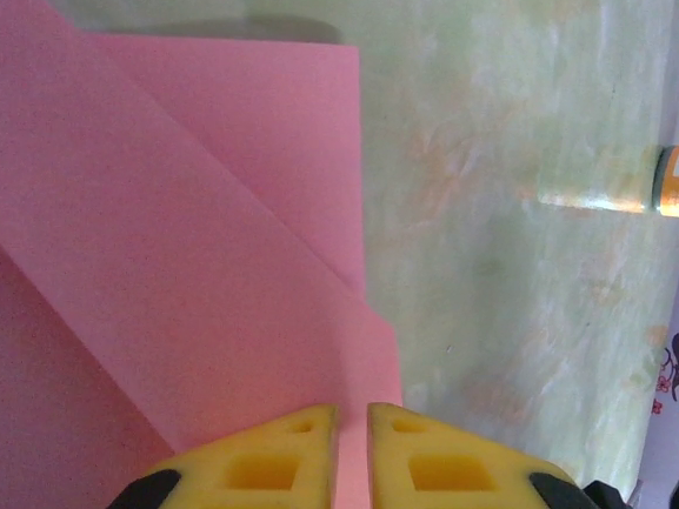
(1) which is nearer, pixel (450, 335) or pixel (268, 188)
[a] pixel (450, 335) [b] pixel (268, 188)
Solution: b
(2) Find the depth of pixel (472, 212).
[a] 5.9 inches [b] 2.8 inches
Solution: a
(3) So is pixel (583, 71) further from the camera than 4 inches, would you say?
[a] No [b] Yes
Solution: b
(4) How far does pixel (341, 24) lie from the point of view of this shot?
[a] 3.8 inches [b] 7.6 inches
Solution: a
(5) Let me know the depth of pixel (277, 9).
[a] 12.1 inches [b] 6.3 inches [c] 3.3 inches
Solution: c
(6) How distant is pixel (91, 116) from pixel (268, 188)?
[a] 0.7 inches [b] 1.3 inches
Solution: b
